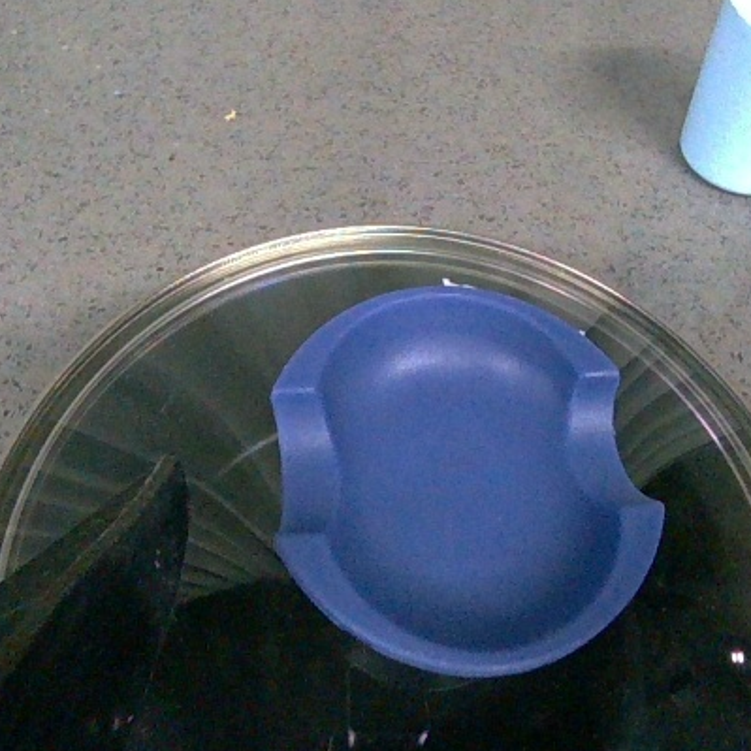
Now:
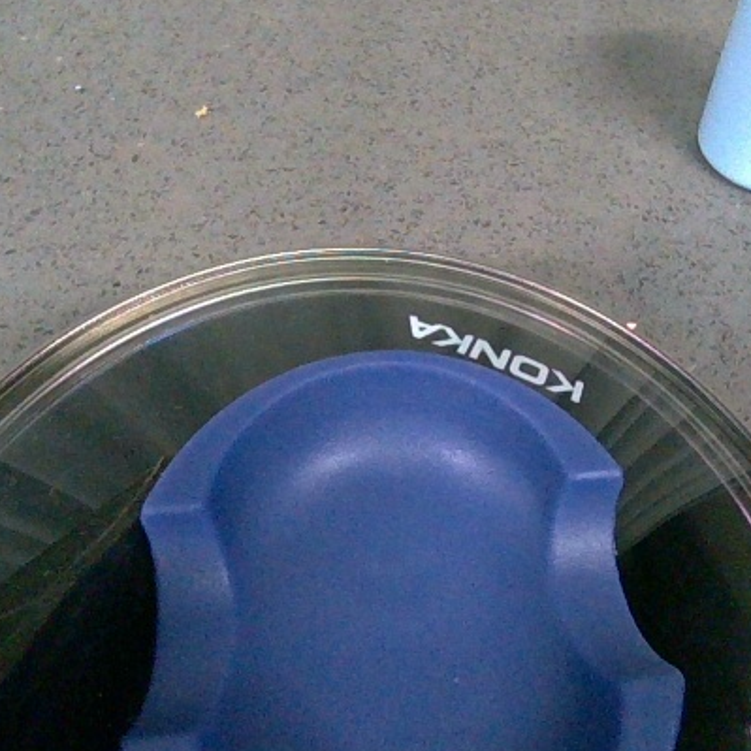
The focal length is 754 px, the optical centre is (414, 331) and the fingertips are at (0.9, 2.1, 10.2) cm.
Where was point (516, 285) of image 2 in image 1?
[527, 257]
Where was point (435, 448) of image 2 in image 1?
[477, 356]
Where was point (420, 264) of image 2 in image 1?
[443, 244]
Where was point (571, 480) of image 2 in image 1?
[581, 378]
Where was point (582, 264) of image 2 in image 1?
[577, 255]
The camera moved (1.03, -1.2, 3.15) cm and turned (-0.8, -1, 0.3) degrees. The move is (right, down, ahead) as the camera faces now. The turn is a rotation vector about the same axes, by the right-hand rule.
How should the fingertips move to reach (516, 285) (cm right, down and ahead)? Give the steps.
In image 1: (527, 257)
Lens distortion: small
Corrected for the turn = (527, 257) rotated by (0.8, 1, -0.3) degrees = (540, 246)
Shift in y = 246 − 285 = -39 px
Pixels from centre = 246 − 331 = -85 px
Depth = (focal length × move down − pixels from centre × move ahead) / shift = (754 × (-1.2) − (-85) × 3.15) / (-39) = (-904.8 − (-267.75)) / (-39) = -637.05 / (-39) = 16.3 cm
Right of the camera = (x − centre x) × depth / focal length = (516 − 414) × 16.3 / 754 = 2.2 cm
Down from the camera = (y − centre y) × depth / focal length = (285 − 331) × 16.3 / 754 = -1.0 cm
From the fingertips = (right, down, depth) − fingertips = (2.2, -1.0, 16.3) − (0.9, 2.1, 10.2) = (1.3, -3.1, 6.1) cm
Between the fingers? no
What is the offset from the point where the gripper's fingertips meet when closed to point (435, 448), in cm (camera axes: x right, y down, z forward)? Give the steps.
In image 1: (477, 356)
Lens distortion: small
Corrected for the turn = (477, 356) rotated by (0.8, 1, -0.3) degrees = (490, 345)
Shift in y = 345 − 448 = -103 px
Pixels from centre = 345 − 331 = 14 px
Depth = (focal length × move down − pixels from centre × move ahead) / shift = (754 × (-1.2) − 14 × 3.15) / (-103) = (-904.8 − 44.1) / (-103) = -948.9 / (-103) = 9.2 cm
Right of the camera = (x − centre x) × depth / focal length = (435 − 414) × 9.2 / 754 = 0.3 cm
Down from the camera = (y − centre y) × depth / focal length = (448 − 331) × 9.2 / 754 = 1.4 cm
From the fingertips = (right, down, depth) − fingertips = (0.3, 1.4, 9.2) − (0.9, 2.1, 10.2) = (-0.6, -0.7, -1.0) cm
Between the fingers? maybe
